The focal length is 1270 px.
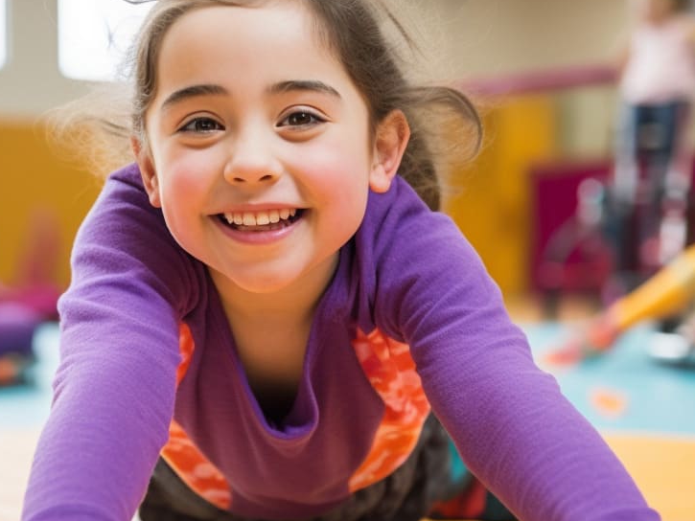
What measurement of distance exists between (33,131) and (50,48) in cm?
180

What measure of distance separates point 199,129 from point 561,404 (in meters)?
0.41

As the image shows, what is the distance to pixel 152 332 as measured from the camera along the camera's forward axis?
1.16 m

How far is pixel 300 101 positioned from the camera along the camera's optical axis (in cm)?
118

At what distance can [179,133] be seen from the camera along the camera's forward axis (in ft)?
3.83

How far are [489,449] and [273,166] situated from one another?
31 cm

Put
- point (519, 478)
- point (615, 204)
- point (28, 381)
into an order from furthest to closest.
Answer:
point (615, 204)
point (28, 381)
point (519, 478)

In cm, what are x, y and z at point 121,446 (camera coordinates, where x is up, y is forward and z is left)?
(-16, 105, 19)

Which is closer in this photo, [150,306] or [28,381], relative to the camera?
[150,306]

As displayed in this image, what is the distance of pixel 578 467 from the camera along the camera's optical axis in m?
1.06

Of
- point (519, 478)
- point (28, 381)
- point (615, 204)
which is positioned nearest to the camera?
point (519, 478)

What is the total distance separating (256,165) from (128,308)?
0.62 ft

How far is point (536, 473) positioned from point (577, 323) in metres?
6.70

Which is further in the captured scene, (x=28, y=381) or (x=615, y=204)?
(x=615, y=204)

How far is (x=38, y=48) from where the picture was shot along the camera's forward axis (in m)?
12.3

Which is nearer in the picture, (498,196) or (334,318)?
(334,318)

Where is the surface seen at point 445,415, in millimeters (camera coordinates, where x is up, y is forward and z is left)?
(-141, 1166, -88)

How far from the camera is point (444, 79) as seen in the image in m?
1.51

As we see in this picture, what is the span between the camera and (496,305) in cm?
123

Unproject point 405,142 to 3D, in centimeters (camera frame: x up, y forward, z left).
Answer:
(13, 138, -6)

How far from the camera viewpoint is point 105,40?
1480mm

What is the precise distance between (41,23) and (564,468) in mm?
11952

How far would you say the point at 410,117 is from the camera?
141 centimetres
